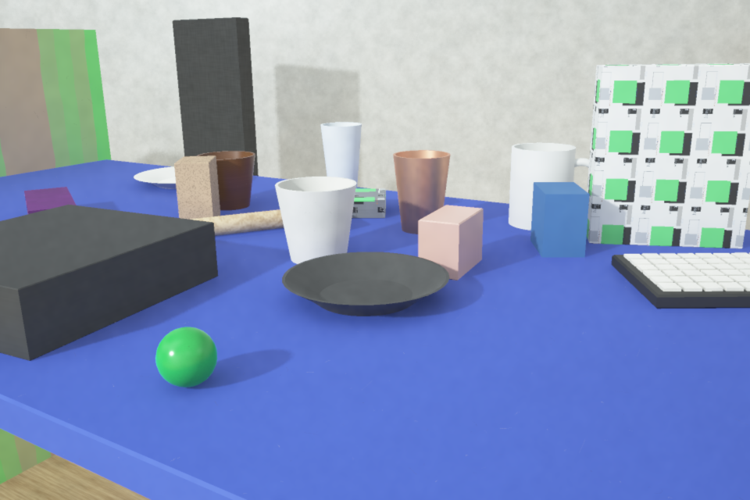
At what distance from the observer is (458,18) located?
10.178 feet

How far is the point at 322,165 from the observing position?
3.320 meters

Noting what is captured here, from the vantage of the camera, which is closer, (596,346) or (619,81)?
(596,346)

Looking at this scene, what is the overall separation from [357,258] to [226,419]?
307 millimetres

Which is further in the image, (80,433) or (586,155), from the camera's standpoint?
(586,155)

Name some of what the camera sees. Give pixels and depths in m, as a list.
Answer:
- block [452,238]: 0.706 m
- plate [366,282]: 0.703 m

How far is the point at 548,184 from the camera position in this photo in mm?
822

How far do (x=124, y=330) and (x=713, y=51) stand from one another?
3.179 metres

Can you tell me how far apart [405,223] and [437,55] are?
2419 millimetres

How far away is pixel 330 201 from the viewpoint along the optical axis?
29.23 inches

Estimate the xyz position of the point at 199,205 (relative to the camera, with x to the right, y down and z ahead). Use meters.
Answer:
(-0.240, -0.062, 0.948)

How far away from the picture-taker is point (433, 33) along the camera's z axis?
10.254 feet

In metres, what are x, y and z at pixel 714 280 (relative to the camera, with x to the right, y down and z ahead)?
(0.323, 0.029, 0.658)

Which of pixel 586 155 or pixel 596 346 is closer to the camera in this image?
pixel 596 346

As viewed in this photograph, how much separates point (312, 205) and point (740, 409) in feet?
1.460

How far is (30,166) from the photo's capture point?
140.1 cm

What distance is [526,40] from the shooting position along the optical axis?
311.5 cm

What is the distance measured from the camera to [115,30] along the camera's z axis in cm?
319.0
